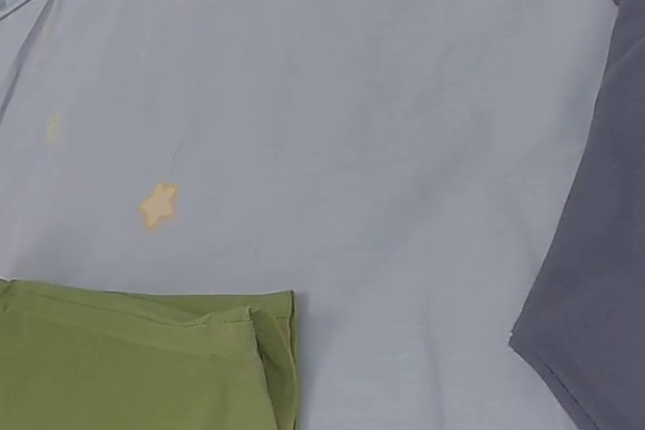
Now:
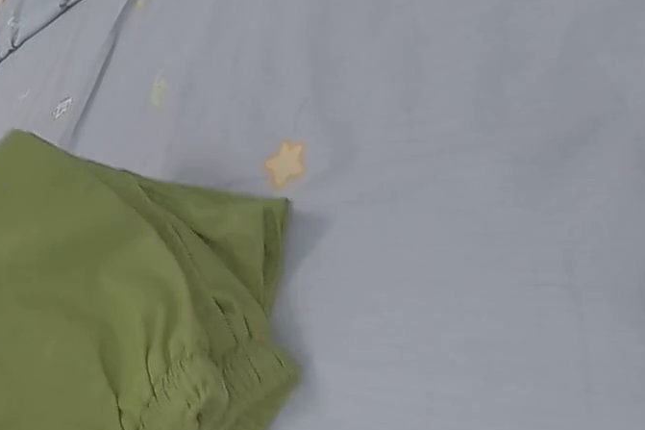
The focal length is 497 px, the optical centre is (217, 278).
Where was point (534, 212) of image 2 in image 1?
[394, 257]
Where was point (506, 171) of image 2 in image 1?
[367, 214]
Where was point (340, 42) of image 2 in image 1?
[218, 76]
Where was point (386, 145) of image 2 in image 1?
[254, 187]
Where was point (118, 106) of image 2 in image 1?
[17, 140]
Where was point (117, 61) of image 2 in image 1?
[20, 92]
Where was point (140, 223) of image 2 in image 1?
moved
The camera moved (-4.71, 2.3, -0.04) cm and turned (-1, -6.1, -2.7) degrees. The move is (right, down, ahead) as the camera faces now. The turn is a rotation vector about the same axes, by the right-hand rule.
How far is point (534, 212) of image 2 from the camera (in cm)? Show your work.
Same point in image 1: (394, 257)
Lens distortion: too large to triangulate
Estimated depth ≈ 21.3 cm
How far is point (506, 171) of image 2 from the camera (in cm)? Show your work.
Same point in image 1: (367, 214)
Lens distortion: too large to triangulate
Estimated depth ≈ 23.0 cm
